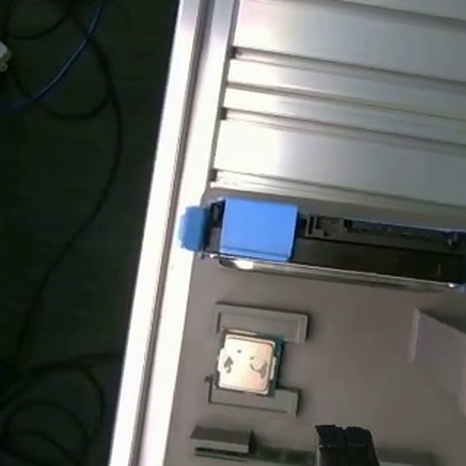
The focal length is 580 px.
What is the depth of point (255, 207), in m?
0.21
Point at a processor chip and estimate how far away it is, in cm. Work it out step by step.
Pixel: (248, 357)
Endpoints: (219, 359), (275, 367)
Size in pixels = √((275 − 219)² + (367 − 359)²) = 57 px
Real size ≈ 3.4 cm
Depth = focal length × real size / size in pixels = 580 × 3.4 / 57 = 34.6 cm
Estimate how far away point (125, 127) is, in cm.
116.9
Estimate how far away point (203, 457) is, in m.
0.35
